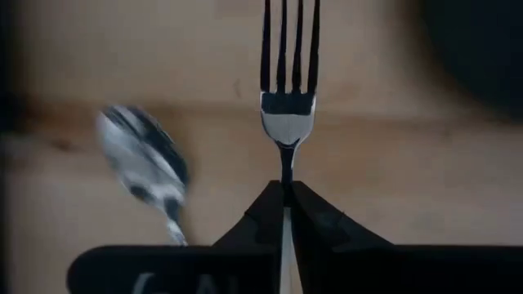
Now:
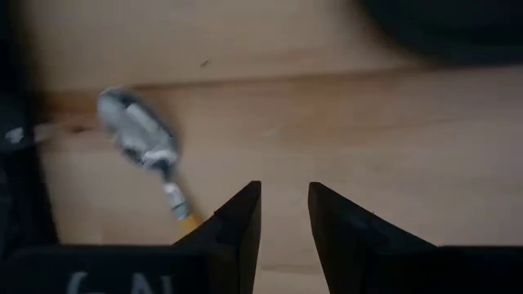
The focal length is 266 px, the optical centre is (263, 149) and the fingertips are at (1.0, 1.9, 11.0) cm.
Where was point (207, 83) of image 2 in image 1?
[236, 110]
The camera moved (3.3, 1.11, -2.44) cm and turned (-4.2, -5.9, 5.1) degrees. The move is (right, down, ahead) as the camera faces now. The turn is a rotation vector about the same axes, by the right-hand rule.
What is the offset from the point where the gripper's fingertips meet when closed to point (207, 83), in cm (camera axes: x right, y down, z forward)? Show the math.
In image 1: (236, 110)
Lens distortion: small
Corrected for the turn = (236, 110) rotated by (4.2, 5.9, -5.1) degrees = (259, 91)
Parallax in x = 259 − 207 = 52 px
Pixels from centre = 259 − 263 = -4 px
Depth = (focal length × move right − pixels from centre × move ahead) / parallax = (266 × 3.3 − (-4) × (-2.44)) / 52 = (877.8 − 9.76) / 52 = 868.04 / 52 = 16.7 cm
Right of the camera = (x − centre x) × depth / focal length = (207 − 263) × 16.7 / 266 = -3.5 cm
Down from the camera = (y − centre y) × depth / focal length = (83 − 149) × 16.7 / 266 = -4.1 cm
From the fingertips = (right, down, depth) − fingertips = (-3.5, -4.1, 16.7) − (1.0, 1.9, 11.0) = (-4.5, -6.0, 5.7) cm
Between the fingers? no
